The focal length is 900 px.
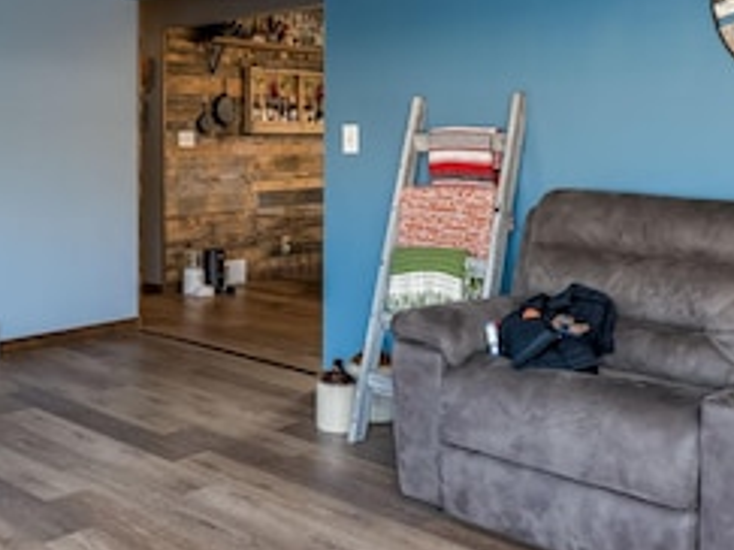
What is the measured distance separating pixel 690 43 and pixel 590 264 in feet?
3.06

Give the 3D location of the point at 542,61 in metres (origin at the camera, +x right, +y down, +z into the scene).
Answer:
(0.74, -0.94, 3.93)

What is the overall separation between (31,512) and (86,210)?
9.19 feet

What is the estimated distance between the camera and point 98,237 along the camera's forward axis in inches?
223

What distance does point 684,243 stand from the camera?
3400 mm

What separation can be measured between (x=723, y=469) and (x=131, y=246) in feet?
13.6

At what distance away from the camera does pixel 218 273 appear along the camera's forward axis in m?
7.47

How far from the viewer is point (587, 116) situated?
3847mm

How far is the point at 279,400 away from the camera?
4536 millimetres

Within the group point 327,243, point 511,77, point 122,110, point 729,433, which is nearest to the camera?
point 729,433

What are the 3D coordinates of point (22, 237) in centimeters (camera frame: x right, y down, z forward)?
(-209, -23, 520)

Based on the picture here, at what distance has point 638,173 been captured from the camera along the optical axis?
376 cm

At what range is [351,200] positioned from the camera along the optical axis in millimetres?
4665

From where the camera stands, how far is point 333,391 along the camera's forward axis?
4.06 metres

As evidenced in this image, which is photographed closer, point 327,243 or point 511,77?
point 511,77

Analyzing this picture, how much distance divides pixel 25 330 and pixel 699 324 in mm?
3768

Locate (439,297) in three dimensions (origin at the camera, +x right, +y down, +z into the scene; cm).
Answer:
(29, 7, 400)

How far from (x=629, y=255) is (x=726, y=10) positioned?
0.97 meters

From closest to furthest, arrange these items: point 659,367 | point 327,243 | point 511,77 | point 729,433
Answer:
point 729,433
point 659,367
point 511,77
point 327,243

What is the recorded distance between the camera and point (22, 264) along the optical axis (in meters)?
5.24

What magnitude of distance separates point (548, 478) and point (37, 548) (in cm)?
160

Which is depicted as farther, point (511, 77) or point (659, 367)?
point (511, 77)
